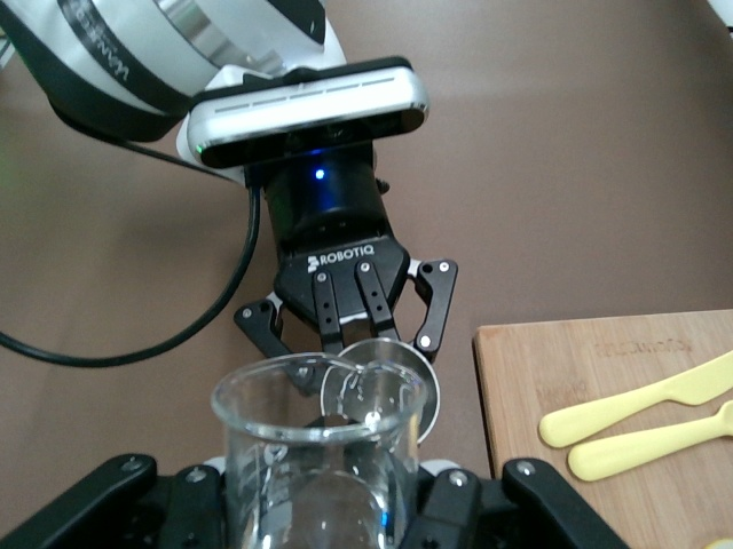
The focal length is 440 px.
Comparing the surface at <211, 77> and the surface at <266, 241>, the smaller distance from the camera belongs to the surface at <211, 77>.
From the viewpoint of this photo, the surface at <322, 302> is 22.4 cm away.
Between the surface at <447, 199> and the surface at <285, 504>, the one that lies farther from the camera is the surface at <447, 199>.
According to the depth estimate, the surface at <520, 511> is 9.9 cm from the camera.
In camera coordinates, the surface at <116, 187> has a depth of 47.8 cm.
